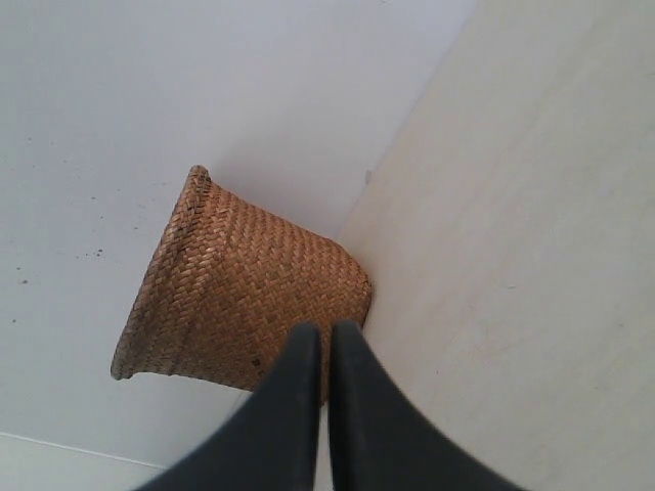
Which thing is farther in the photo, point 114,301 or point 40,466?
point 40,466

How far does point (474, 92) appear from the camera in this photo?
532mm

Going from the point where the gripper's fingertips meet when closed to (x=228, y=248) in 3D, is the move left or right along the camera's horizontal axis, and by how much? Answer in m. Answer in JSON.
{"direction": "left", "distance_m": 0.099}

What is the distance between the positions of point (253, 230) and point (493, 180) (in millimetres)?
256

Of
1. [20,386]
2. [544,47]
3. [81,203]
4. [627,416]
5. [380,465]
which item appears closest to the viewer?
[380,465]

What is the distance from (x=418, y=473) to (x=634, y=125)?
329mm

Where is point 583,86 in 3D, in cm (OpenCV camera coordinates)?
(19.1, -10.2, 37.6)

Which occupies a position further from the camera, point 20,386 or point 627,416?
point 20,386

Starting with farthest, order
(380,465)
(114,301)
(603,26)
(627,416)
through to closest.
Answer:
1. (114,301)
2. (603,26)
3. (627,416)
4. (380,465)

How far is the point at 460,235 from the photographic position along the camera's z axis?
459mm

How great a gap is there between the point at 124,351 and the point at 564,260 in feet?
1.33

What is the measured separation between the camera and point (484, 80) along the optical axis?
0.52 meters

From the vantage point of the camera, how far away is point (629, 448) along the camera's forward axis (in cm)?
25.1

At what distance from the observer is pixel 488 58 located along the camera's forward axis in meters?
0.53

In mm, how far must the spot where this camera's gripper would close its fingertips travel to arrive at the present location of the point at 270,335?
426

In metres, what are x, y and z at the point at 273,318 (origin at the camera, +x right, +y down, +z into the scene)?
(-0.054, 0.099, 0.532)

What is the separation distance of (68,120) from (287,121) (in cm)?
28.4

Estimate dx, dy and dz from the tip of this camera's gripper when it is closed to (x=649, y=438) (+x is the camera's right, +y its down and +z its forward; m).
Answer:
(0.156, 0.071, 0.123)

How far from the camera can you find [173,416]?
3.352 ft

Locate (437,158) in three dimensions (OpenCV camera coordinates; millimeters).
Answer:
(124, -74, 558)

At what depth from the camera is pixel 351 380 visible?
89mm

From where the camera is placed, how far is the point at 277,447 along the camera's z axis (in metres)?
0.07

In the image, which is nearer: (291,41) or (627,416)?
(627,416)

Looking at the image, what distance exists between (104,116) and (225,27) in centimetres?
20.1

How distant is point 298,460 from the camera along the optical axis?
65 mm

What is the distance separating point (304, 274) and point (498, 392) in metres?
0.26

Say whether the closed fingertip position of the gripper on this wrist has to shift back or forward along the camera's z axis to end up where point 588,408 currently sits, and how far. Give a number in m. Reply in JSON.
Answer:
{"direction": "forward", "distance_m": 0.159}
